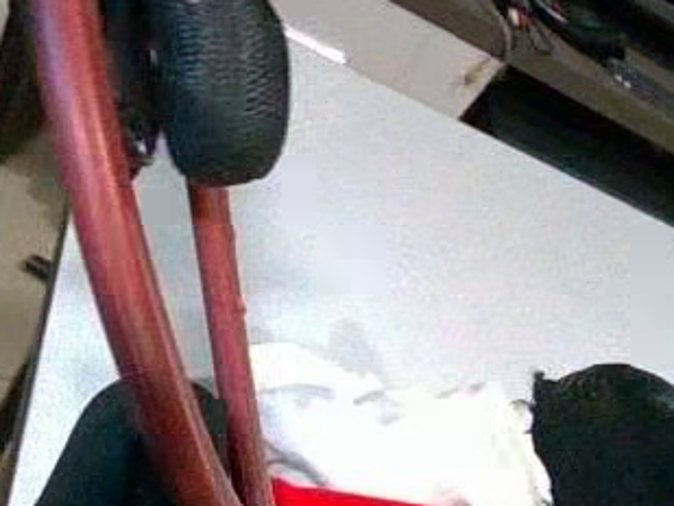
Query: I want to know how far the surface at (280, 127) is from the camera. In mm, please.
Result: Roughly 113 mm.
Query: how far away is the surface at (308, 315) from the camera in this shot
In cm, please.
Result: The depth is 45.3 cm.
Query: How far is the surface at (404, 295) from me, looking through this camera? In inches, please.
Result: The surface at (404, 295) sits about 20.1 in away.
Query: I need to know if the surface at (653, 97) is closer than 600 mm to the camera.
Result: nope
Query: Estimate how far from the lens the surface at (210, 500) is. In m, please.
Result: Approximately 0.071 m.
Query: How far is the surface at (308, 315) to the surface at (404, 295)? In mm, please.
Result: Straight line: 79 mm.
